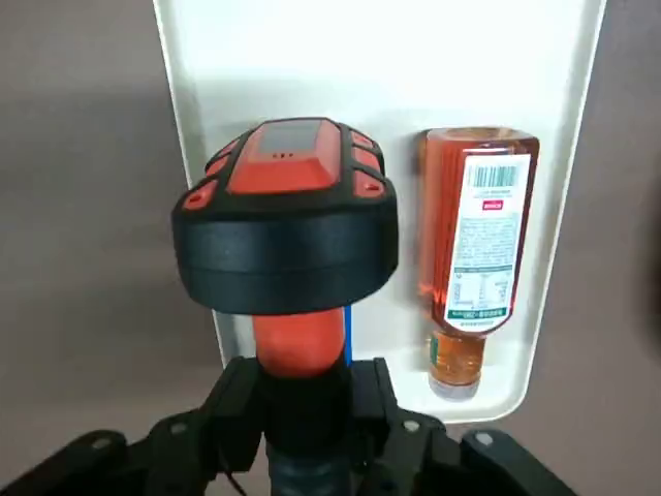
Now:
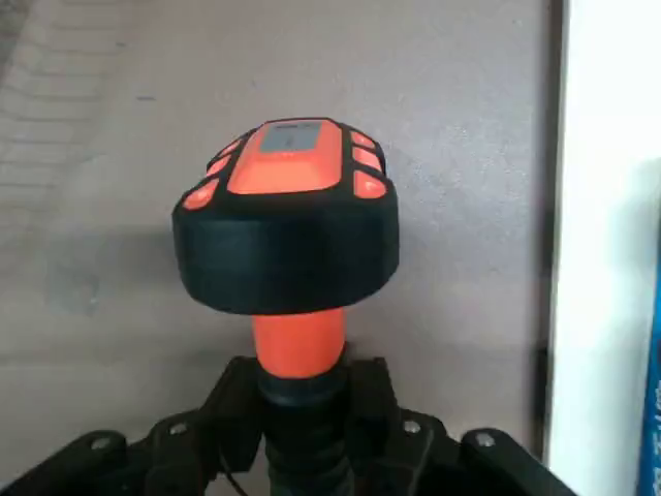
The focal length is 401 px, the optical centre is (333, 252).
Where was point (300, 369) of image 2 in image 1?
moved
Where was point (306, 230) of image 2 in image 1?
moved
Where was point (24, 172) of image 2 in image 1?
out of view
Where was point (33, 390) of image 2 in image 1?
out of view
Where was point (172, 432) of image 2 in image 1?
on the gripper
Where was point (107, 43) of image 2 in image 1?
out of view
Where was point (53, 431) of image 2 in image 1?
out of view
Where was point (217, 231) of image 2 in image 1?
on the gripper
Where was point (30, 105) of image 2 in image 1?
out of view
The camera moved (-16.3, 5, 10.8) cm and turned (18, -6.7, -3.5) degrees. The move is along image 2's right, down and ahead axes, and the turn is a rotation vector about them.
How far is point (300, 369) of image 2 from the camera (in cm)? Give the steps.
Match in image 1: it moved, so can't triangulate
Depth by eye ≈ 11.3 cm
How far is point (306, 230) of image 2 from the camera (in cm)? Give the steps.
Match in image 1: it moved, so can't triangulate
Depth by eye ≈ 8.5 cm
